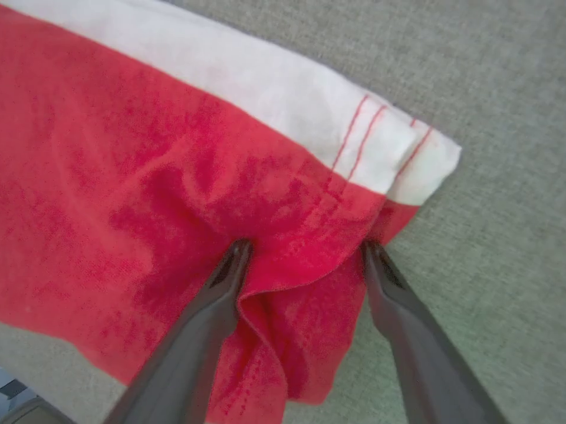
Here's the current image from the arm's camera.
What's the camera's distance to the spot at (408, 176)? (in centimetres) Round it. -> 9 cm
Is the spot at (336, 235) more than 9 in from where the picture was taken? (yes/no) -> no
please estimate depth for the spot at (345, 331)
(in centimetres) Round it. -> 10 cm
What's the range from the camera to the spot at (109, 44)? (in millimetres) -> 106 mm
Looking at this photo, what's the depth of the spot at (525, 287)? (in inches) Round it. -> 3 in
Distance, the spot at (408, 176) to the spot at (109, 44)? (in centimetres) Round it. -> 11 cm
